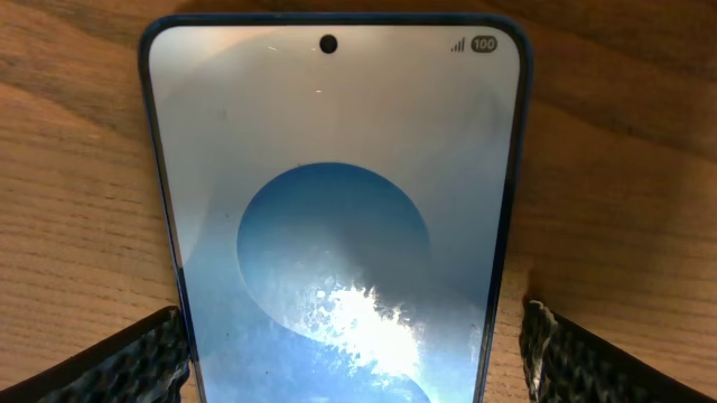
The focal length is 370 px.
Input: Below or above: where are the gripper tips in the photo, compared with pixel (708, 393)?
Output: Above
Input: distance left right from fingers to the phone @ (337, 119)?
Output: Left by 0.4 cm
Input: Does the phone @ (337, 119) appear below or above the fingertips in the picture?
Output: Above
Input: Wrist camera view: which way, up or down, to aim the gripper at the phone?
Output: Up
